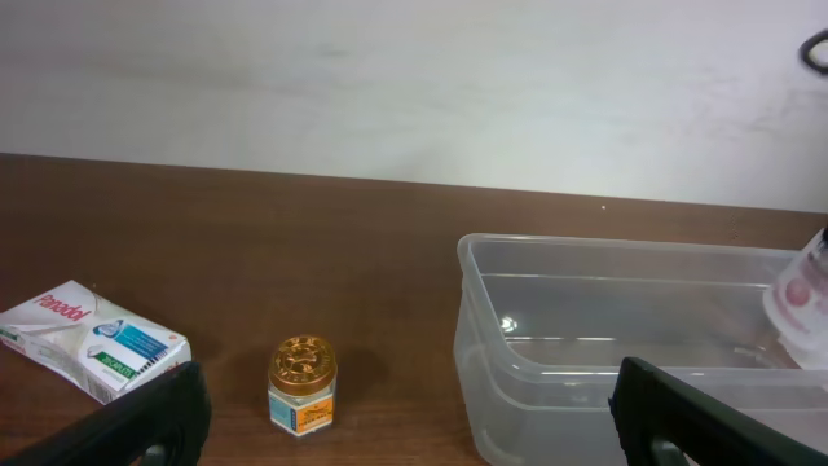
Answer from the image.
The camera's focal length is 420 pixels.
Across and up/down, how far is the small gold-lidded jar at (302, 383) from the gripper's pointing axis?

6.4 centimeters to the left, 10.9 centimeters down

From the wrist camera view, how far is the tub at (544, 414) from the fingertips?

16.4 centimeters

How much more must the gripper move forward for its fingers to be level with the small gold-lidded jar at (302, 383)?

10.5 centimeters

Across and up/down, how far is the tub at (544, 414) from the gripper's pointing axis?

7.0 centimeters to the right, 11.7 centimeters down

